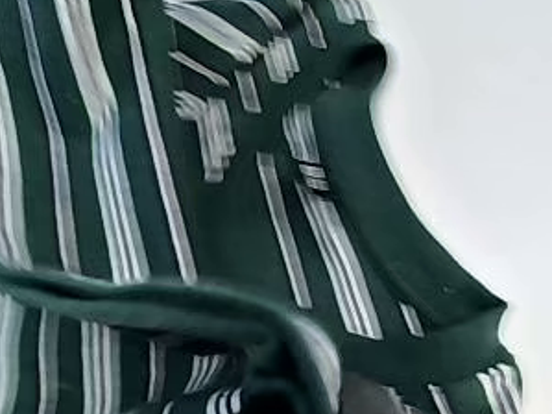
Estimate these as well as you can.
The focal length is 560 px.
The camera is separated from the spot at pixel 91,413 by 18 centimetres.
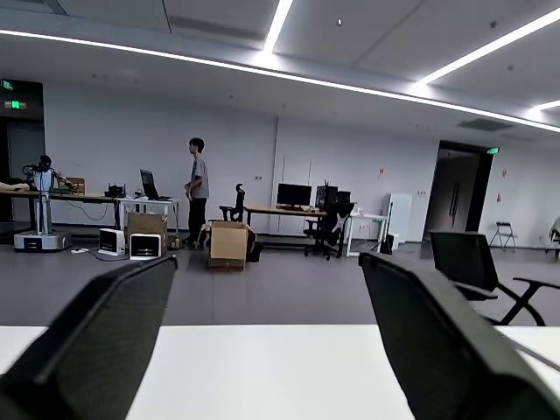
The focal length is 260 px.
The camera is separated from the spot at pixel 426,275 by 7 centimetres.
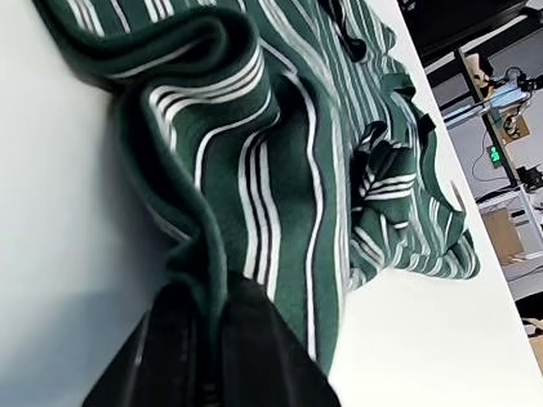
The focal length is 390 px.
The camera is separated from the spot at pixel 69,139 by 10 centimetres.
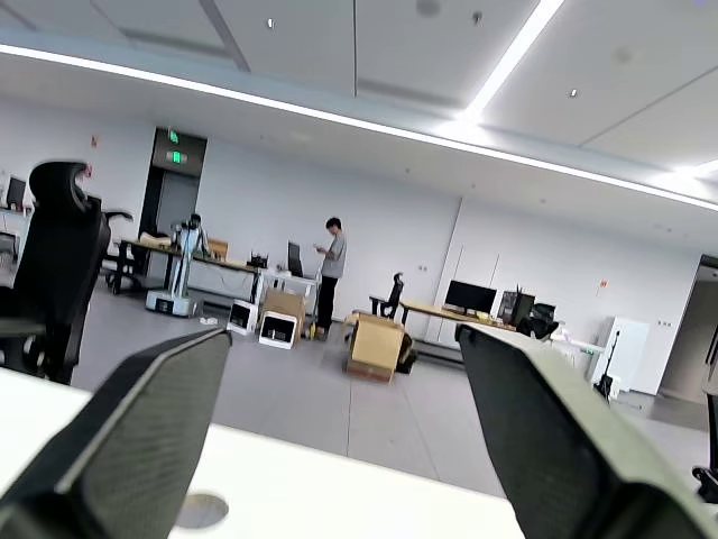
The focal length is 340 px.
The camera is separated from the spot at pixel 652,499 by 5 centimetres.
